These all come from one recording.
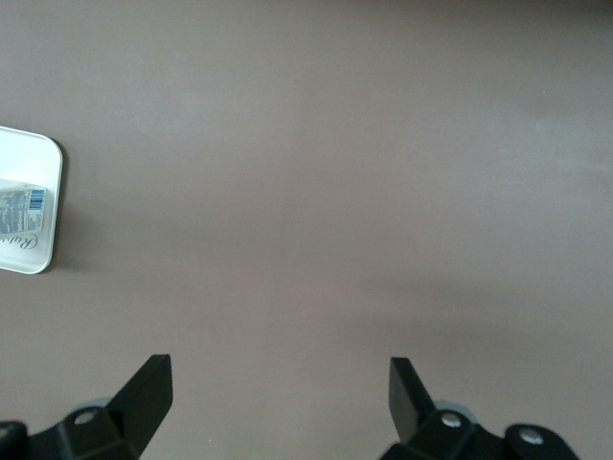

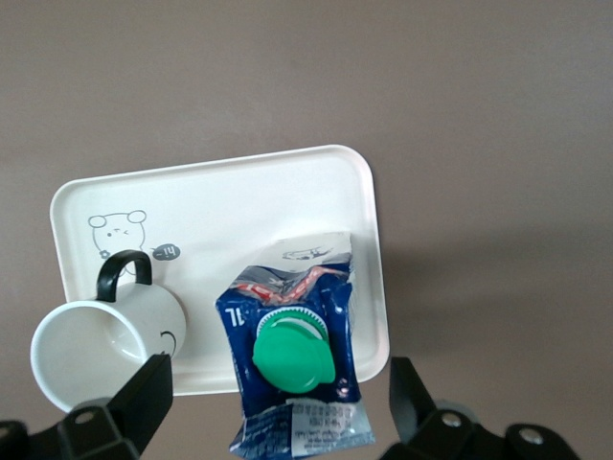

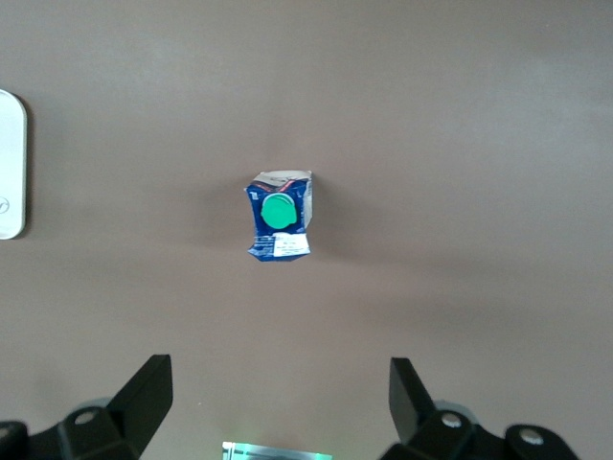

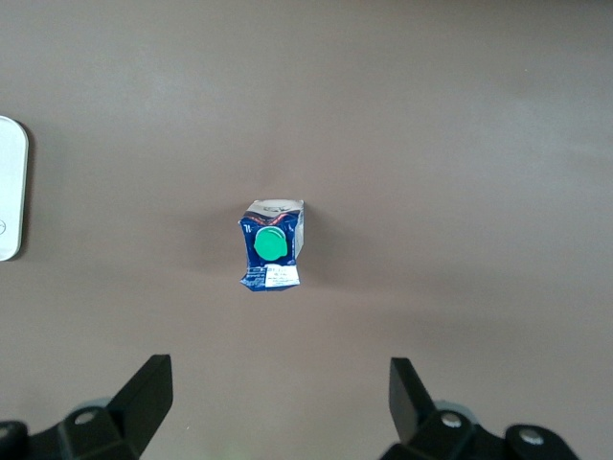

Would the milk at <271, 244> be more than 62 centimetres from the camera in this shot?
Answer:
no
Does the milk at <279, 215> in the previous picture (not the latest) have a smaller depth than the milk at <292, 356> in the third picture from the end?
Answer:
no
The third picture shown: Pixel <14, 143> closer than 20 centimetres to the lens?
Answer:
no
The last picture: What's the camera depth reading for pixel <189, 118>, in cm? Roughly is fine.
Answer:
approximately 54 centimetres
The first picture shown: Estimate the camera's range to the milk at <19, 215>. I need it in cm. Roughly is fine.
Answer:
approximately 54 centimetres
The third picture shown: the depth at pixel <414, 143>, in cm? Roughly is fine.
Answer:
approximately 53 centimetres
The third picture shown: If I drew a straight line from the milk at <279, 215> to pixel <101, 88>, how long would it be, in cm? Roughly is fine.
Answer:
approximately 37 centimetres
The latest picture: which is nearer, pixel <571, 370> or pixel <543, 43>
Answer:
pixel <543, 43>
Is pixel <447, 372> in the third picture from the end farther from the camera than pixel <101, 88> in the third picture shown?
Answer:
no
